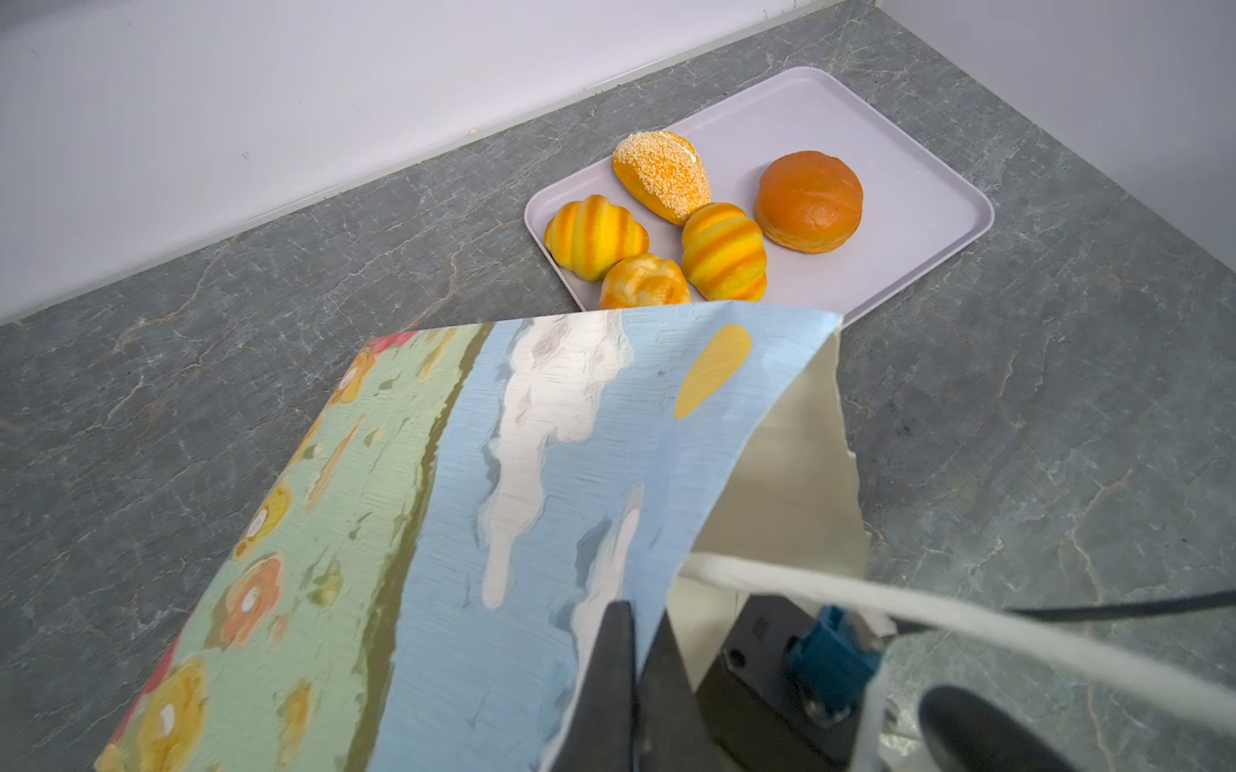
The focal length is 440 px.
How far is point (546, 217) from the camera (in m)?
0.43
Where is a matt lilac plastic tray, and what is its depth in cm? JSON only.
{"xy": [929, 213], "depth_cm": 41.8}
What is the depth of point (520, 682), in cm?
11.8
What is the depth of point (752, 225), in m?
0.35
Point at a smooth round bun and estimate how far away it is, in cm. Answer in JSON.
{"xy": [808, 202], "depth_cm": 37.5}
